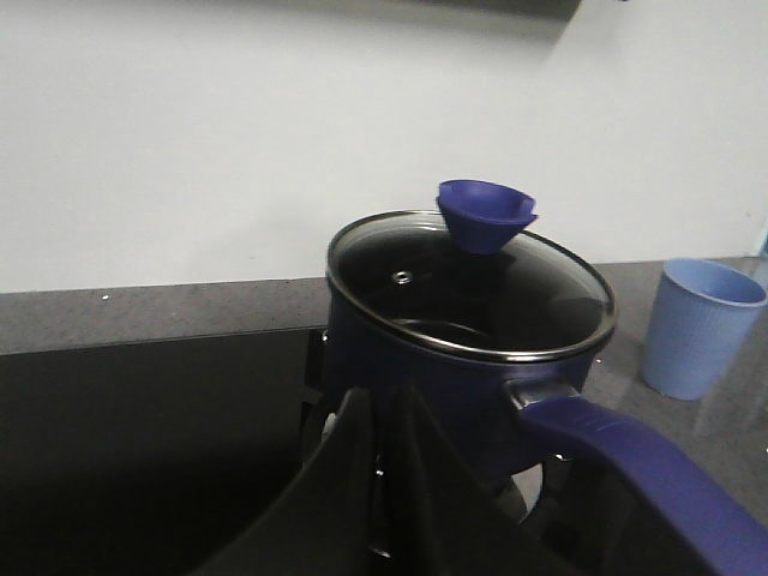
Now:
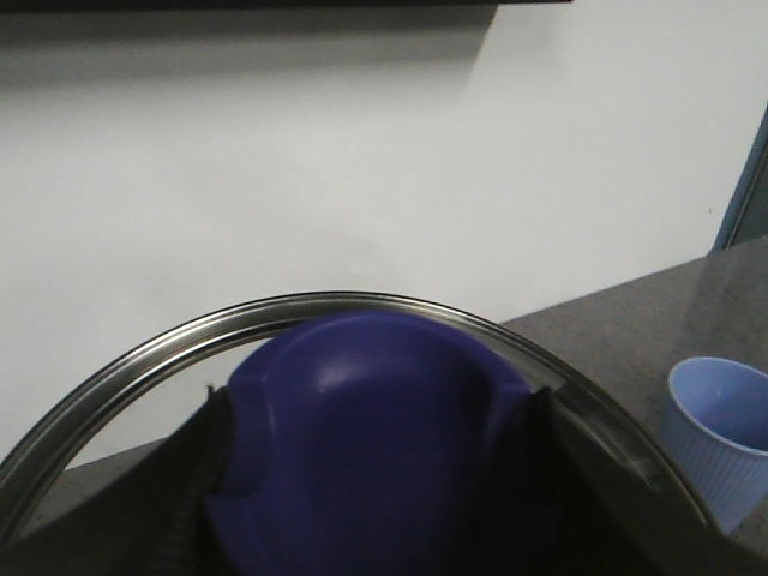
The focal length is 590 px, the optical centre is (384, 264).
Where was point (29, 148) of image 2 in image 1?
[255, 39]
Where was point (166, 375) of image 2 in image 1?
moved
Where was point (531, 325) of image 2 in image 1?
hidden
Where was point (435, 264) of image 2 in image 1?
hidden
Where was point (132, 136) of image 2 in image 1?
[314, 43]
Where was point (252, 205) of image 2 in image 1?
[377, 110]
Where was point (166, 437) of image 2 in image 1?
on the gripper
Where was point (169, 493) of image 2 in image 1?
on the gripper
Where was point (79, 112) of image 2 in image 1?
[288, 21]
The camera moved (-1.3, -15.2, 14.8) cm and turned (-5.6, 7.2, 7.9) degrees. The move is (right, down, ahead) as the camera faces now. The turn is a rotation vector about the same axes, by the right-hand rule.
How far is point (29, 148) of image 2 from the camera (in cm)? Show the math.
In image 1: (255, 39)
Lens distortion: small
With the camera's turn undone = (255, 39) rotated by (5.6, -7.2, -7.9) degrees = (130, -13)
Disparity in y = -13 − 148 = -161 px
Pixels from centre = -13 − 264 = -277 px
Depth = (focal length × move down − pixels from centre × move ahead) / disparity = (590 × (-15.2) − (-277) × 14.8) / (-161) = (-8968 − (-4099.6)) / (-161) = -4868.4 / (-161) = 30.2 cm
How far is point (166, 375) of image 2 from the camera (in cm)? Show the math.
In image 1: it moved, so can't triangulate
Depth ≈ 17.2 cm
